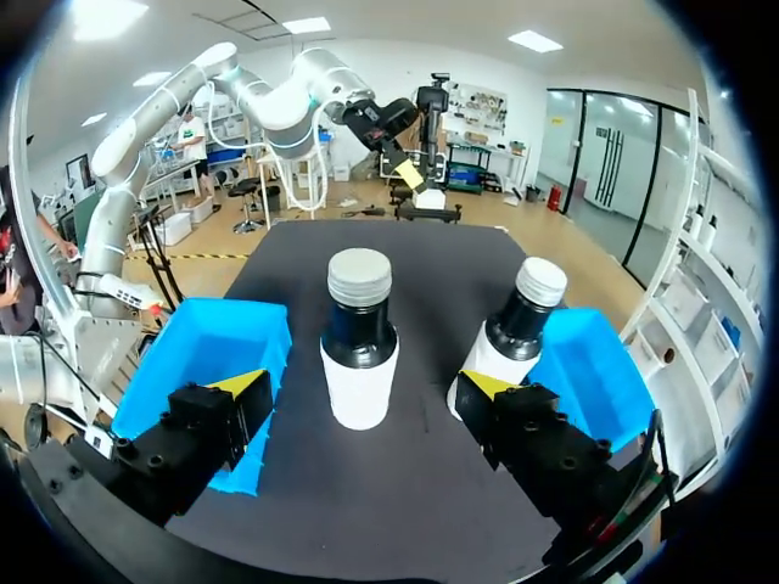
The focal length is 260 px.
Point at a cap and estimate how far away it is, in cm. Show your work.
Location: (358, 270)
Edges: (328, 278), (391, 278)
Size in pixels = 391 - 328 = 63 px
Physical size: about 3.7 cm
Distance = focal length * physical size / size in pixels = 260 * 3.7 / 63 = 15.3 cm
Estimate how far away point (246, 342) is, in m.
0.329
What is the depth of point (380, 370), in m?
0.185
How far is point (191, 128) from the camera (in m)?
2.078
